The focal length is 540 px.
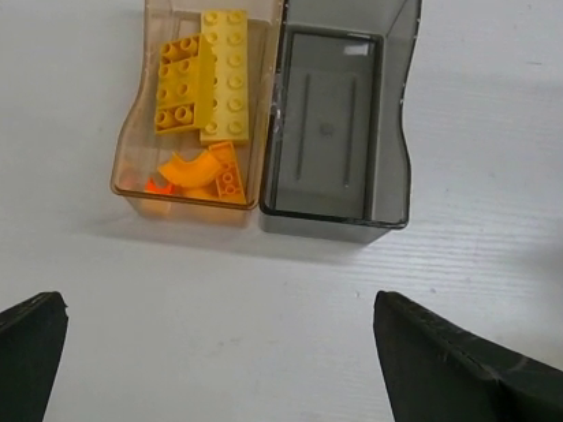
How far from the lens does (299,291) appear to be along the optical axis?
34.1 centimetres

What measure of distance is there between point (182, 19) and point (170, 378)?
0.246 m

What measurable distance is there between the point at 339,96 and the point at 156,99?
0.408ft

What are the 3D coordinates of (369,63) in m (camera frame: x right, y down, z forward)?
(0.060, -0.102, 0.384)

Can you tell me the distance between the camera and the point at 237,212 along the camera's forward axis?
34.4 centimetres

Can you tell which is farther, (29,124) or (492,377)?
(29,124)

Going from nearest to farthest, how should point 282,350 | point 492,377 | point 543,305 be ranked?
point 492,377, point 282,350, point 543,305

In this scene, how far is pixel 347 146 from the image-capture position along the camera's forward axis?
368 mm

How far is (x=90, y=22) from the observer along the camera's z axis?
377mm

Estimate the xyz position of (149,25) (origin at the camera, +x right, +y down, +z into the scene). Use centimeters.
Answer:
(-8.0, -11.2, 32.5)

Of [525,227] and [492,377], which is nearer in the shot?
[492,377]

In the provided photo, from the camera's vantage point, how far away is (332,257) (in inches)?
13.70

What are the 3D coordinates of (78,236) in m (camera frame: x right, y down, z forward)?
(-0.132, 0.017, 0.337)

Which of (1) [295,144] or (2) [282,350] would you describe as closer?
(2) [282,350]

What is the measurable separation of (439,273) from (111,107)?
24.5cm

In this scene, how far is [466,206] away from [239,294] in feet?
0.527

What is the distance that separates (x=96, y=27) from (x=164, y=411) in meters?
0.267

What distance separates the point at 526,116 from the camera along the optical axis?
38.5cm

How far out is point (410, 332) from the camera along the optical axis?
0.118m

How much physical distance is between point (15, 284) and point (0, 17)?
0.636ft

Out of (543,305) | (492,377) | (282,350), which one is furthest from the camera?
(543,305)

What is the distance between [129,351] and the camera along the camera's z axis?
322 millimetres

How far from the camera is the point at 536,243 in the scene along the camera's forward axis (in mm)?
362
